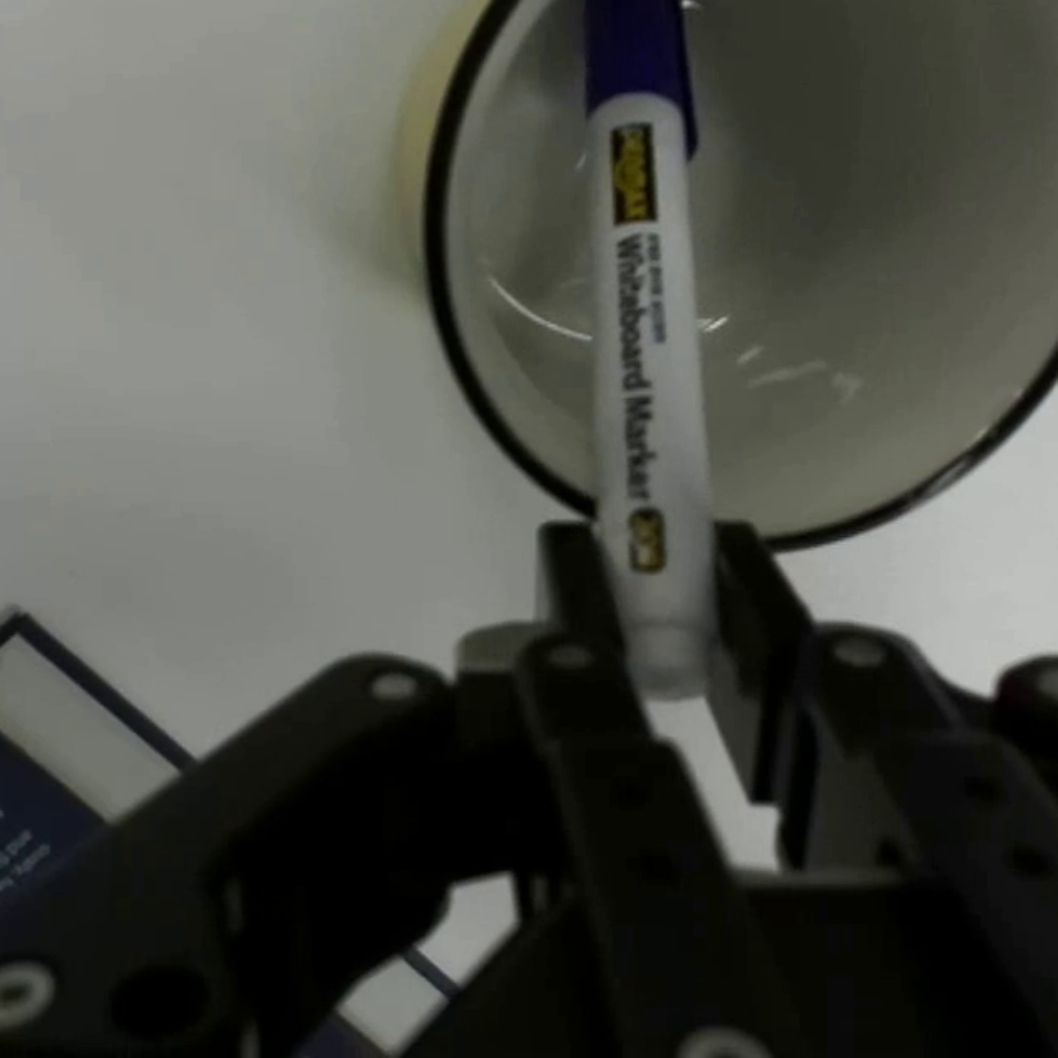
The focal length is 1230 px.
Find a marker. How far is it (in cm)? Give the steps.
Location: (652, 419)
Opposite edges: (598, 322), (696, 319)
Span in the image = sqrt((696 - 598)^2 + (322 - 319)^2) = 98 px
Physical span ≈ 1.4 cm
Distance = focal length * physical span / span in the image = 1230 * 1.4 / 98 = 17.6 cm
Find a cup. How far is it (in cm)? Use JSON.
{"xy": [883, 394], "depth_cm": 21.1}
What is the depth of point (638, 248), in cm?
17.9
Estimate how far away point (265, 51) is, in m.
0.231
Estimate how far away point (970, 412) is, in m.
0.195
